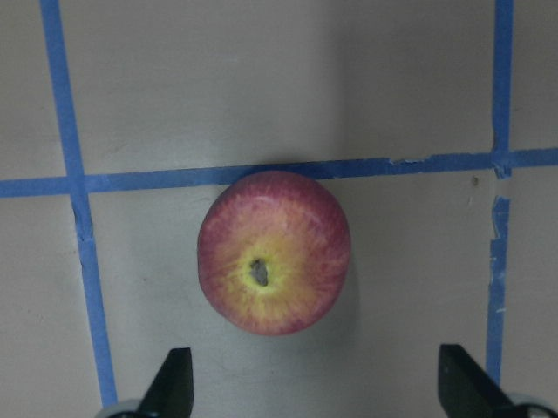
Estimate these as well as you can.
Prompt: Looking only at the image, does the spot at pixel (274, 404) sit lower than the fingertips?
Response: yes

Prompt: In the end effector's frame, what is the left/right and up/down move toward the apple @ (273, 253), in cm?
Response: left by 1.6 cm, up by 3.7 cm

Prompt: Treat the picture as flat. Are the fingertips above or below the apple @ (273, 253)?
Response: below

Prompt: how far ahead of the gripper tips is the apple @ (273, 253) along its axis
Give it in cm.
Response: approx. 1.9 cm

